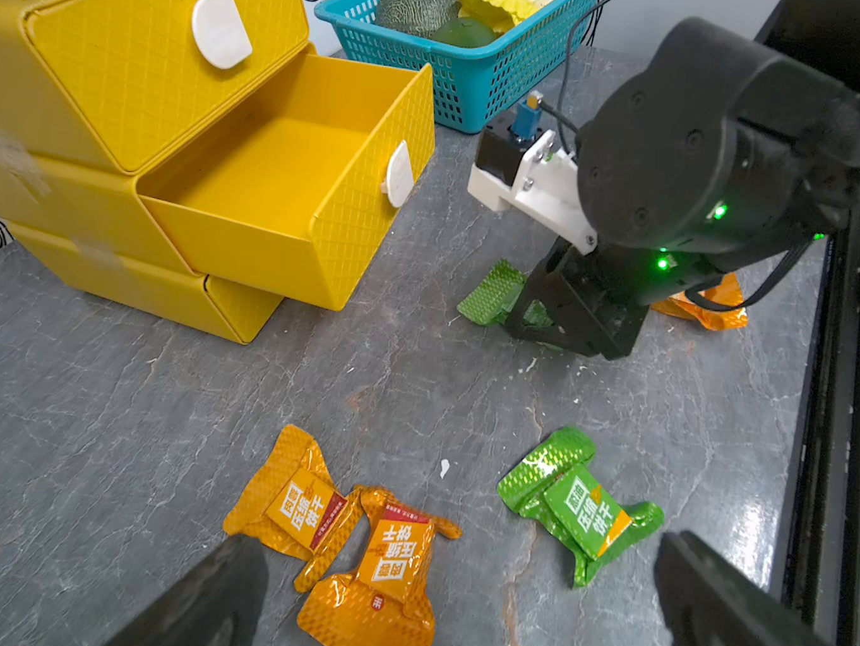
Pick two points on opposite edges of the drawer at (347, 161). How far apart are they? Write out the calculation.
True span ≈ 20.2 cm
Opposite edges: (202, 271), (432, 98)
Span in pixels = √((432 - 202)² + (271 - 98)²) = 288 px
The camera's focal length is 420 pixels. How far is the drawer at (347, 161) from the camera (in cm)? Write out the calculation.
Depth = focal length × true span / span in pixels = 420 × 20.2 / 288 = 29.5 cm
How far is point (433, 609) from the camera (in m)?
0.237
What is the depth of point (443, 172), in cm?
48.2
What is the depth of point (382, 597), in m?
0.230
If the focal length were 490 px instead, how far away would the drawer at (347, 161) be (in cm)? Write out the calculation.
Depth = focal length × true span / span in pixels = 490 × 20.2 / 288 = 34.4 cm
